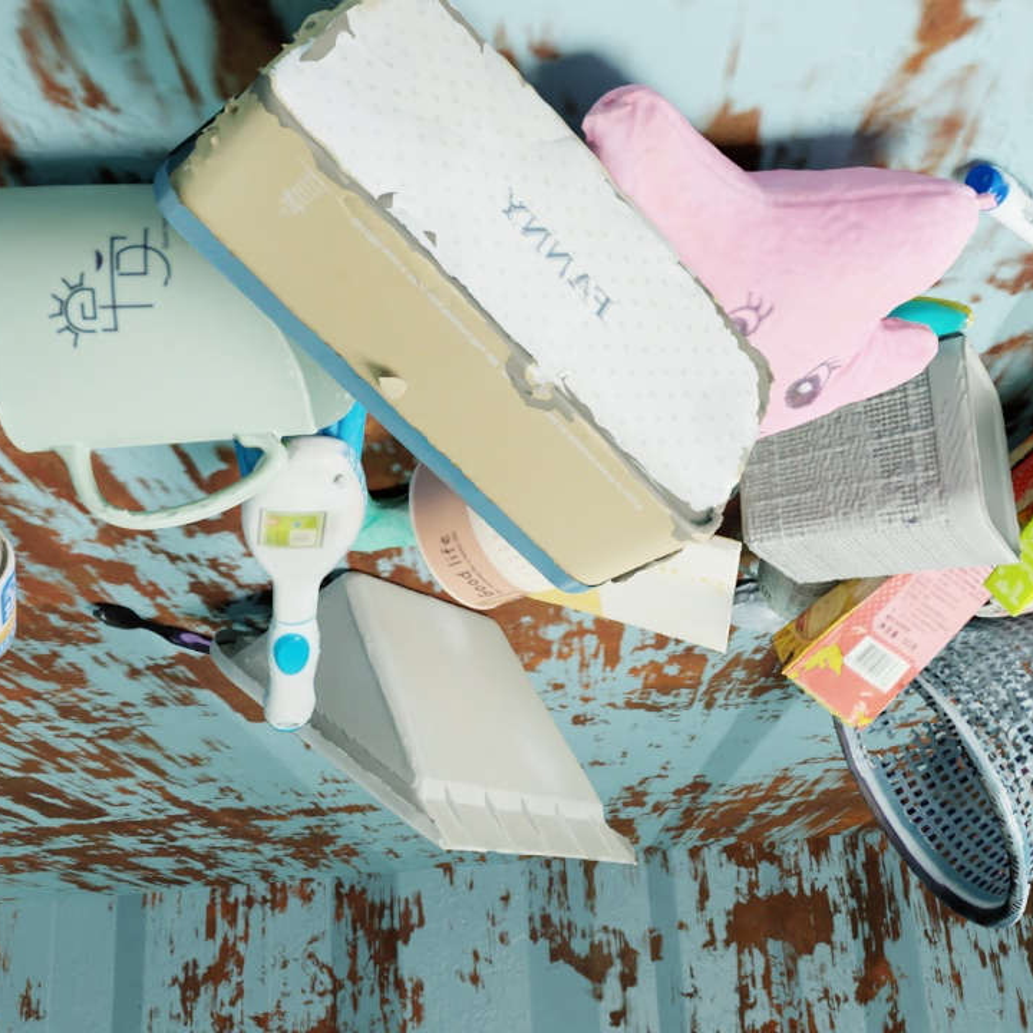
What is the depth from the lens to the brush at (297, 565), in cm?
62.1
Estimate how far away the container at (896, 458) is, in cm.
62.4
